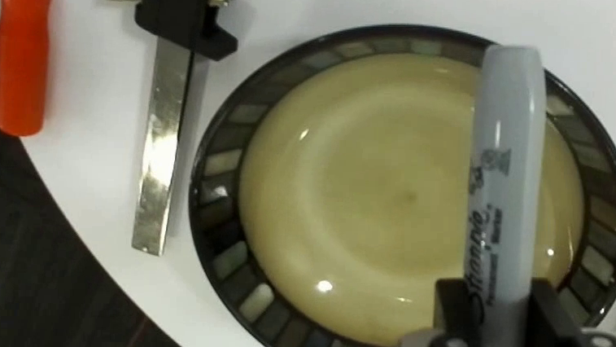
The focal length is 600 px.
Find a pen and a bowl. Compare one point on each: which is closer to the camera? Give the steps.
Pen: at (509, 169), depth ≈ 14.4 cm
Bowl: at (362, 195), depth ≈ 31.1 cm
Depths: 14.4 < 31.1
Closer: pen
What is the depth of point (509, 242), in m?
0.149
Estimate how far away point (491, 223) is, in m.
0.149
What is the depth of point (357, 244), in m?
0.327
